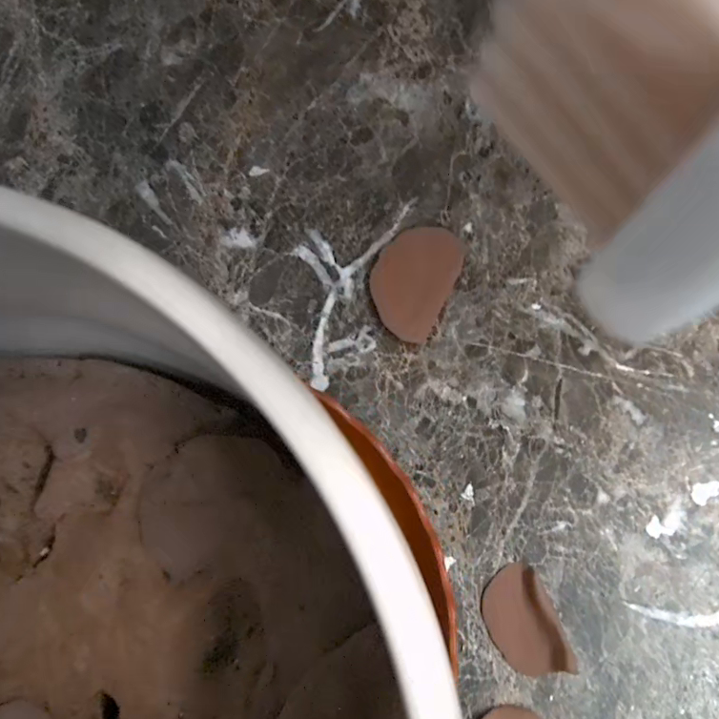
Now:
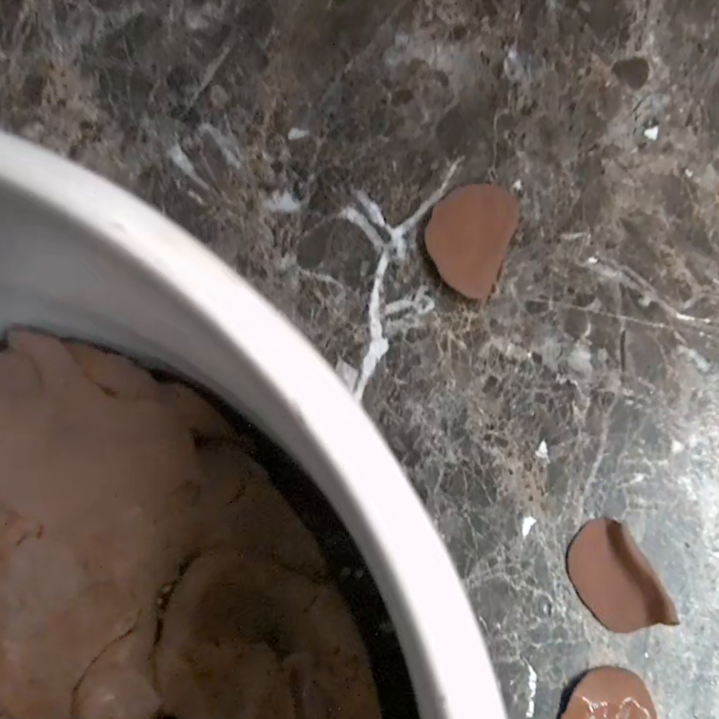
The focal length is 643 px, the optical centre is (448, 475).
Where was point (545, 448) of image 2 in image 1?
[471, 491]
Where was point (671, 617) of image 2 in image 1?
[572, 665]
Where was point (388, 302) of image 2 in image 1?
[332, 340]
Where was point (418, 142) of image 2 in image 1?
[373, 182]
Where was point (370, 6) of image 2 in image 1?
[338, 43]
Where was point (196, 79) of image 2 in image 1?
[167, 115]
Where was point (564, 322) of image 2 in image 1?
[501, 368]
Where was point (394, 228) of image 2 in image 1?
[343, 267]
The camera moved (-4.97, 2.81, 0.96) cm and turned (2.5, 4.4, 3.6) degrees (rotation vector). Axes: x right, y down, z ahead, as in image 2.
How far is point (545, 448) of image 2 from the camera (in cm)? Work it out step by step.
Match in image 1: (471, 491)
Lens distortion: small
With the camera's turn undone = (471, 491) rotated by (-2.5, -4.4, -3.6) degrees = (423, 519)
Disparity in x = 423 - 545 = -122 px
Pixels from centre = 423 - 448 = -25 px
Depth = (focal length * move right - pixels from centre * move ahead) / disparity = (643 * (-4.97) - (-25) * 0.96) / (-122) = (-3195.71 - (-24)) / (-122) = -3171.71 / (-122) = 26.0 cm
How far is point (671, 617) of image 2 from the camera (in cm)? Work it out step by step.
Match in image 1: (572, 665)
Lens distortion: small, but non-square pixels can throw off triangulation
Depth ≈ 24.9 cm
